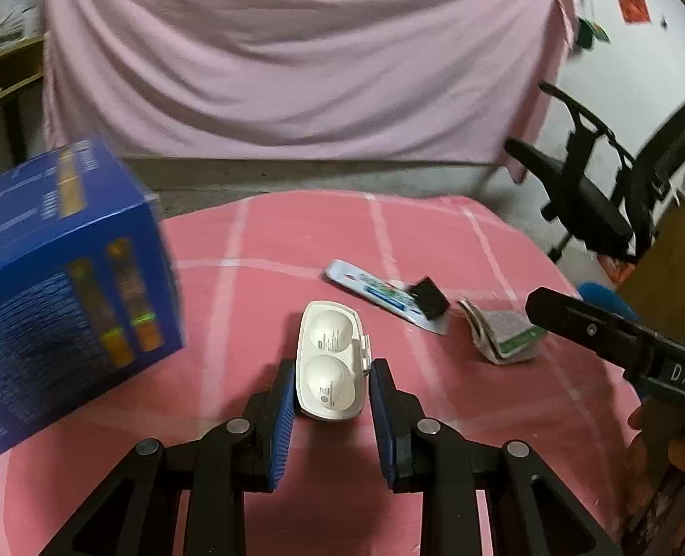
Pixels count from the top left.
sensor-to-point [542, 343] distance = 18 cm
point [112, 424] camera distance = 9 cm
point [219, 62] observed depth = 65 cm
